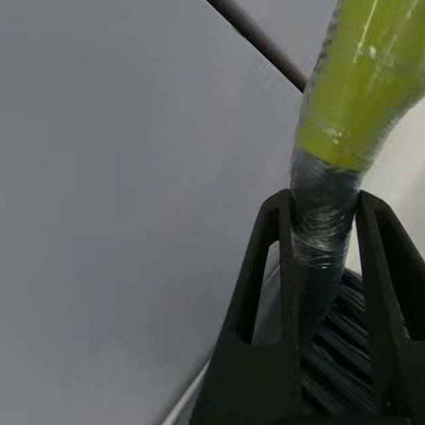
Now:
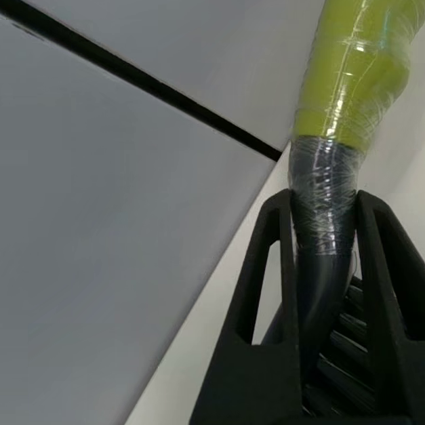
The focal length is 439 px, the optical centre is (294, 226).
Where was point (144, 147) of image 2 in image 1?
[275, 122]
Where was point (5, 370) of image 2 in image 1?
[137, 292]
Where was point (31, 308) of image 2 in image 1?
[167, 243]
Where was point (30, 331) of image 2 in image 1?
[161, 262]
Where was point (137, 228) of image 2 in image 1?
[253, 188]
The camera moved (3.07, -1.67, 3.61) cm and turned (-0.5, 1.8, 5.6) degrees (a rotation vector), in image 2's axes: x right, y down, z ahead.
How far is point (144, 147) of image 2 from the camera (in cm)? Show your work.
Match in image 1: (275, 122)
Lens distortion: small
With the camera's turn undone = (275, 122) rotated by (0.5, -1.8, -5.6) degrees = (251, 121)
Parallax in x = 251 - 144 = 107 px
Pixels from centre = 251 - 294 = -43 px
Depth = (focal length * move right - pixels from centre * move ahead) / parallax = (439 * 3.07 - (-43) * 3.61) / 107 = (1347.73 - (-155.23)) / 107 = 1502.96 / 107 = 14.0 cm
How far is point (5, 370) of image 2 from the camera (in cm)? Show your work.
Match in image 1: (137, 292)
Lens distortion: too large to triangulate
Depth by eye ≈ 15.3 cm
